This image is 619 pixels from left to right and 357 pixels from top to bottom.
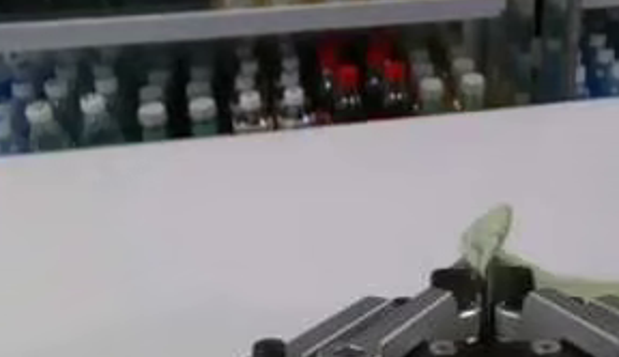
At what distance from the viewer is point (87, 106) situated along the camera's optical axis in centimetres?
108.2

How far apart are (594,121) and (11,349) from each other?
0.413 meters

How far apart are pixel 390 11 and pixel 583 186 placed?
0.621m

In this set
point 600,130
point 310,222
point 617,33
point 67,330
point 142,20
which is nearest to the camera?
point 67,330

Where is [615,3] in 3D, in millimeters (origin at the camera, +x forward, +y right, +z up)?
(1051, 488, 278)

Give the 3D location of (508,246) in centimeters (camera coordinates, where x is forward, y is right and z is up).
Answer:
(41.5, 11.9, -4.1)

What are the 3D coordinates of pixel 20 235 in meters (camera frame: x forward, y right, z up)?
(0.471, -0.171, -0.032)

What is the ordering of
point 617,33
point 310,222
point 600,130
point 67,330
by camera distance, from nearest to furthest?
1. point 67,330
2. point 310,222
3. point 600,130
4. point 617,33

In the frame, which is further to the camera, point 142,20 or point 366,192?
point 142,20

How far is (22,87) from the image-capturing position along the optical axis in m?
1.172

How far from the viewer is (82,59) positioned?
121.0cm

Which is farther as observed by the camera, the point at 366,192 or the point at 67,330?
the point at 366,192

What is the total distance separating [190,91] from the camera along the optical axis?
1.148 metres

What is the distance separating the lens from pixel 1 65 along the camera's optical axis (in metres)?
1.239

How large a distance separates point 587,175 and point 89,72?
91.6cm

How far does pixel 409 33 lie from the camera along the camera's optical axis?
1.250 meters

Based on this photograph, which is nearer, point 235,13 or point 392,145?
point 392,145

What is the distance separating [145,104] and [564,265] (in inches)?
33.49

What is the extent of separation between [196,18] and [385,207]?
646 millimetres

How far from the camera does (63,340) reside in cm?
39.0

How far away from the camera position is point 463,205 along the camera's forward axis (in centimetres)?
45.6

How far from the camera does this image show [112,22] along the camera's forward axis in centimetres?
100.3

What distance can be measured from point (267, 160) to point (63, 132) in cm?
66.7
